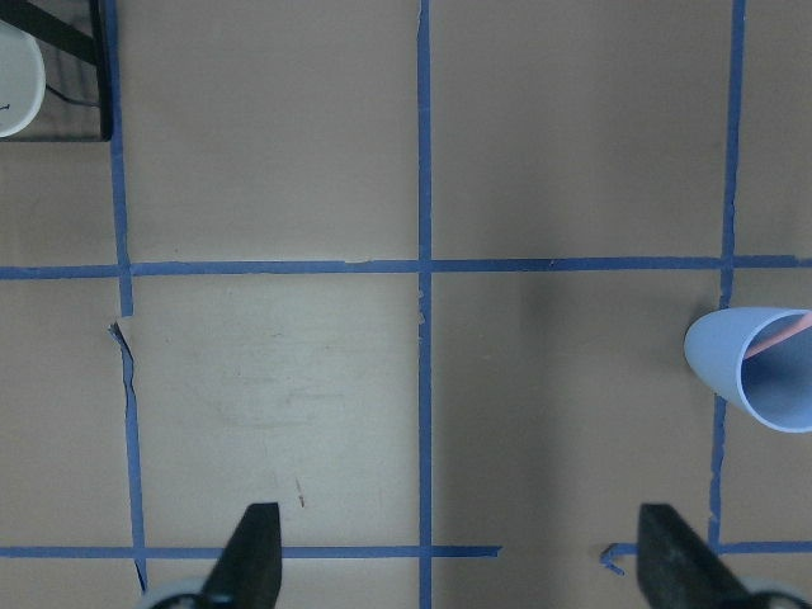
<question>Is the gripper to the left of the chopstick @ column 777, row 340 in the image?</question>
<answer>yes</answer>
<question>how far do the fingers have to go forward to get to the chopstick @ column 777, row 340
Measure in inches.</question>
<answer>Around 10.7in forward.</answer>
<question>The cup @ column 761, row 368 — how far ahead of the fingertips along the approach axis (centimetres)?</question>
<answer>Roughly 30.0cm.</answer>
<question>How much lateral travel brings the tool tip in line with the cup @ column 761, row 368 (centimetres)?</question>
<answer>Probably 26.5cm right.</answer>
